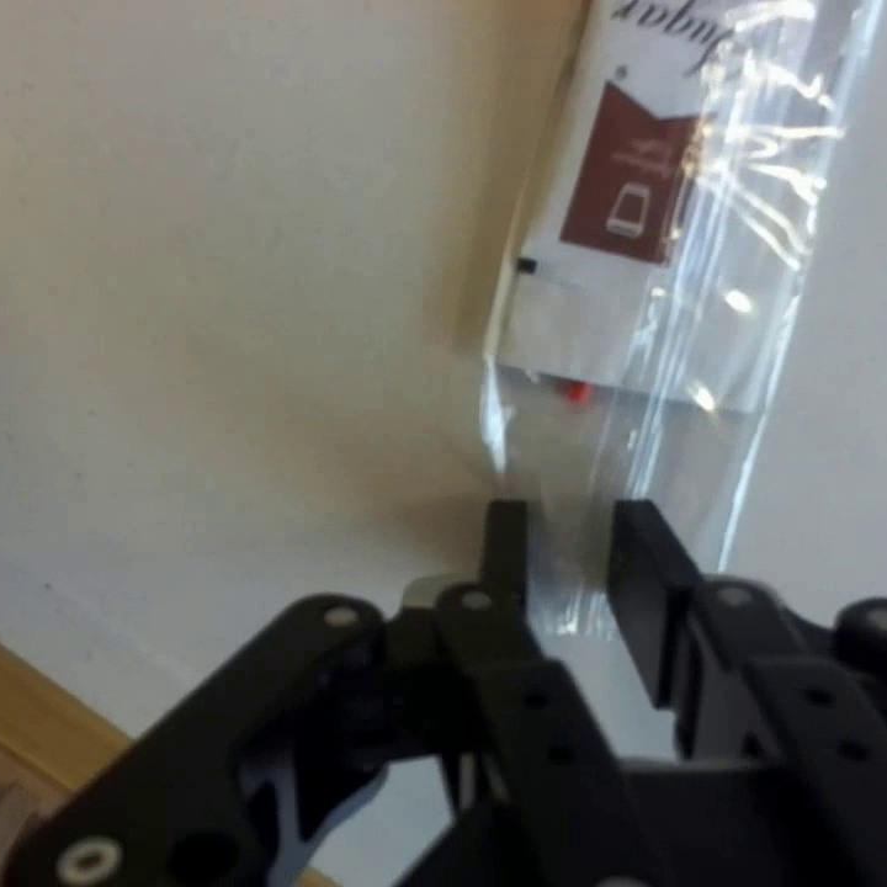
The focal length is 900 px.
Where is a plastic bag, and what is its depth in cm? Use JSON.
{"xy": [663, 226], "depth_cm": 15.8}
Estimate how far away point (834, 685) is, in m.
0.101
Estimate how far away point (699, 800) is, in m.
0.092
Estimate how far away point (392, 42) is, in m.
0.155
